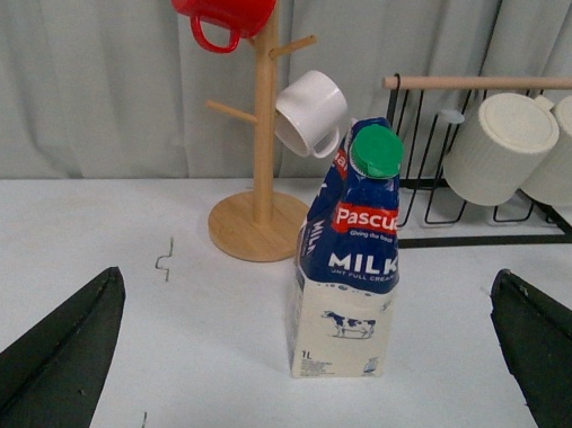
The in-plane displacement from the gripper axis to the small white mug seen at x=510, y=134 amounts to 0.223 m right and 0.101 m down.
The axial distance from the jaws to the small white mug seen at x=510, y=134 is 0.298 m.
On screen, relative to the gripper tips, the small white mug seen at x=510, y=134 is higher.
